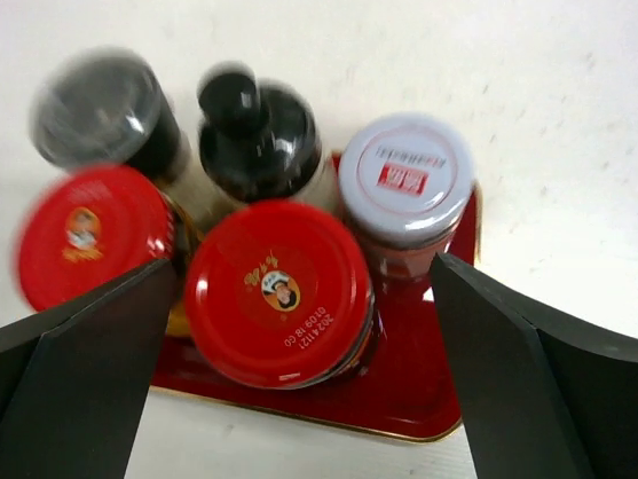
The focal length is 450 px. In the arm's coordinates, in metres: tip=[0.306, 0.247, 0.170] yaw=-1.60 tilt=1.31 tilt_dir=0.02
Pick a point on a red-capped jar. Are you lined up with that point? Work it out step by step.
Red-capped jar: at (280, 293)
Spot straight below the gripper: (312, 281)
Error right in the picture ≈ -0.013 m
Error up in the picture ≈ -0.003 m
Picture right, in the arm's axes = (cos(yaw), sin(yaw)) = (cos(-1.60), sin(-1.60)) = (-0.029, -1.000)
Picture up, in the arm's axes = (-sin(yaw), cos(yaw)) = (1.000, -0.029)
Move = error right × picture right + error up × picture up = -0.013 × (-0.029, -1.000) + (-0.003) × (1.000, -0.029) = (-0.003, 0.013) m
Target = tip + move = (0.306, 0.247) + (-0.003, 0.013) = (0.303, 0.260) m
Length of the move = √((-0.003)² + 0.013²) = 0.013 m
Lined up (within 0.02 m)? 0.013 < 0.02, so yes
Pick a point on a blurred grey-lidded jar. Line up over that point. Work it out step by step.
Blurred grey-lidded jar: at (102, 112)
Spot straight below the gripper: (312, 281)
Error right in the picture ≈ -0.094 m
Error up in the picture ≈ 0.080 m
Picture right, in the arm's axes = (cos(yaw), sin(yaw)) = (cos(-1.60), sin(-1.60)) = (-0.029, -1.000)
Picture up, in the arm's axes = (-sin(yaw), cos(yaw)) = (1.000, -0.029)
Move = error right × picture right + error up × picture up = -0.094 × (-0.029, -1.000) + 0.080 × (1.000, -0.029) = (0.083, 0.092) m
Target = tip + move = (0.306, 0.247) + (0.083, 0.092) = (0.389, 0.339) m
Length of the move = √(0.083² + 0.092²) = 0.124 m
Lined up before moving (within 0.02 m)? 0.124 ≥ 0.02, so no
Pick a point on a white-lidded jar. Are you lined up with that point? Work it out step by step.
White-lidded jar: at (406, 175)
Spot straight below the gripper: (312, 281)
Error right in the picture ≈ 0.038 m
Error up in the picture ≈ 0.055 m
Picture right, in the arm's axes = (cos(yaw), sin(yaw)) = (cos(-1.60), sin(-1.60)) = (-0.029, -1.000)
Picture up, in the arm's axes = (-sin(yaw), cos(yaw)) = (1.000, -0.029)
Move = error right × picture right + error up × picture up = 0.038 × (-0.029, -1.000) + 0.055 × (1.000, -0.029) = (0.054, -0.040) m
Target = tip + move = (0.306, 0.247) + (0.054, -0.040) = (0.360, 0.207) m
Length of the move = √(0.054² + (-0.040)²) = 0.067 m
Lined up (within 0.02 m)? 0.067 ≥ 0.02, so no
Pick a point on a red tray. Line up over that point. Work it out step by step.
Red tray: at (411, 393)
Spot straight below the gripper: (312, 281)
Error right in the picture ≈ 0.033 m
Error up in the picture ≈ -0.034 m
Picture right, in the arm's axes = (cos(yaw), sin(yaw)) = (cos(-1.60), sin(-1.60)) = (-0.029, -1.000)
Picture up, in the arm's axes = (-sin(yaw), cos(yaw)) = (1.000, -0.029)
Move = error right × picture right + error up × picture up = 0.033 × (-0.029, -1.000) + (-0.034) × (1.000, -0.029) = (-0.035, -0.032) m
Target = tip + move = (0.306, 0.247) + (-0.035, -0.032) = (0.271, 0.215) m
Length of the move = √((-0.035)² + (-0.032)²) = 0.047 m
Lined up before moving (within 0.02 m)? 0.047 ≥ 0.02, so no
